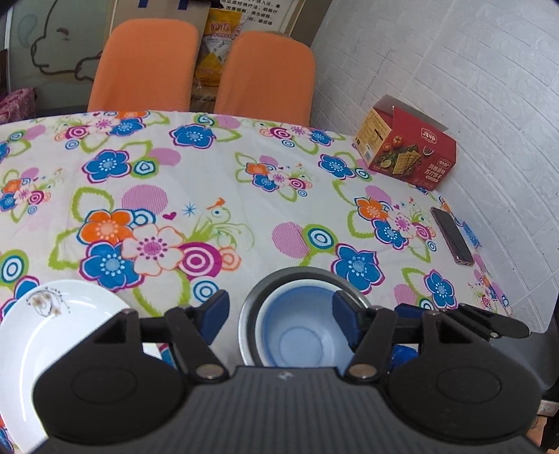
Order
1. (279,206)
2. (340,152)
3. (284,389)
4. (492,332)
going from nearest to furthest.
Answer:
1. (284,389)
2. (492,332)
3. (279,206)
4. (340,152)

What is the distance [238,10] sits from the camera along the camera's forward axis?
91.5cm

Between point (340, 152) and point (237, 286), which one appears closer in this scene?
point (237, 286)

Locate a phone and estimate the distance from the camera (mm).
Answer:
(450, 234), 504 mm

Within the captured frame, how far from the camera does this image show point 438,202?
597mm

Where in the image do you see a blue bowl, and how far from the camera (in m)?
(300,332), 0.261 m

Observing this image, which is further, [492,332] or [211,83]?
[211,83]

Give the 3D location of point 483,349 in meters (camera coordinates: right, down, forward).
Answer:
(0.060, 0.036, 0.057)

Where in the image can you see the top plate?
(52, 332)

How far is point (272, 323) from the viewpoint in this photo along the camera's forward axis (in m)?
0.236

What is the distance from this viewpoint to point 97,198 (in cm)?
26.9

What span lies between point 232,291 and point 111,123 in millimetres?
390

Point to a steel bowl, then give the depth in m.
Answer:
(254, 297), 0.222 m

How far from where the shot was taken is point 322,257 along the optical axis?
341mm

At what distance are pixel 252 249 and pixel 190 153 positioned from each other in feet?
0.666

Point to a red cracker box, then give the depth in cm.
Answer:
[408, 150], 52.3 cm

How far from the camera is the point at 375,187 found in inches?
20.43

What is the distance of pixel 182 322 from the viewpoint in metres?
0.085

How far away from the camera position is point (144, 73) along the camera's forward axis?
648 mm

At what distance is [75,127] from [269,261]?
0.433 metres

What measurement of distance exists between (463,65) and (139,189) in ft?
2.675

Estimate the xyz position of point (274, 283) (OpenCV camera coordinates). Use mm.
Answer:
(-13, 48, 240)
